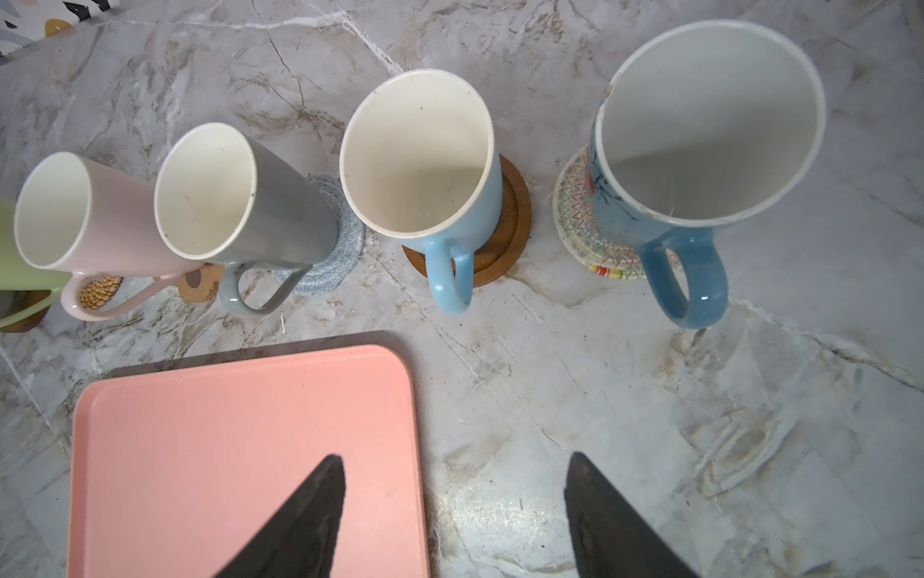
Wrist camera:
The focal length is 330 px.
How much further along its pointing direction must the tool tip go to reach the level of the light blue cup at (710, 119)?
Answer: 12.6 cm.
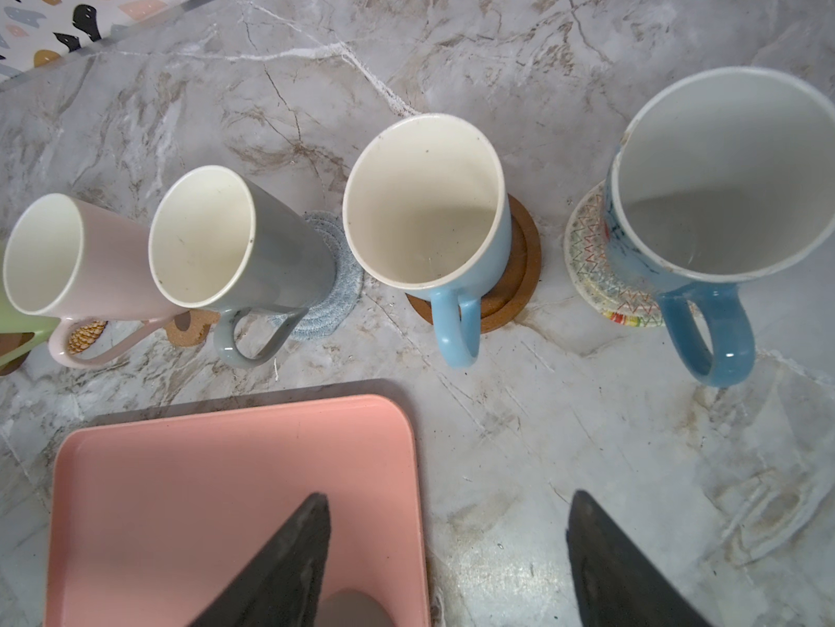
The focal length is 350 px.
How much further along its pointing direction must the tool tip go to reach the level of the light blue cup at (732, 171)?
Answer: 12.5 cm.
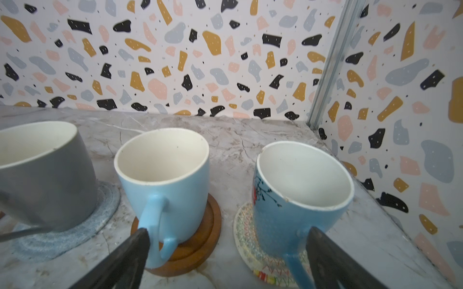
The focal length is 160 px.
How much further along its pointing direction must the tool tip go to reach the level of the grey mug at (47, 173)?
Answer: 6.2 cm.
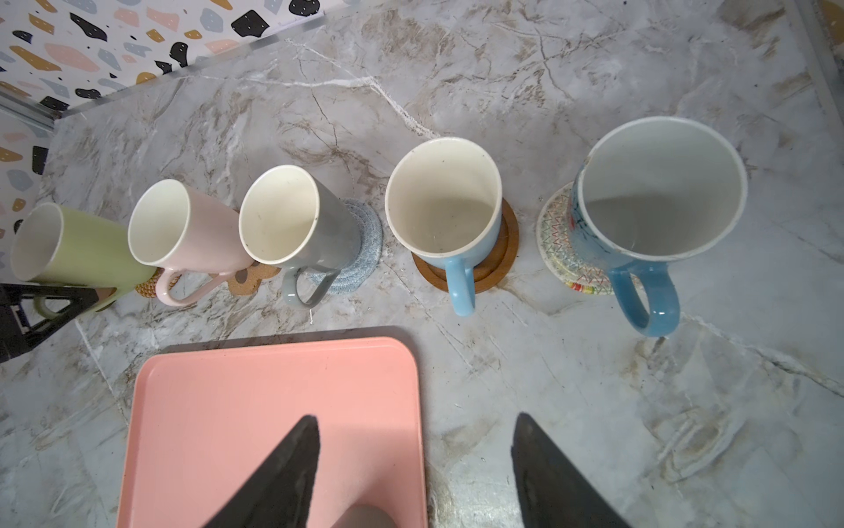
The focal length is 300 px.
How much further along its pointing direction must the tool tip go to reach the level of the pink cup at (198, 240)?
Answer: 20.4 cm.
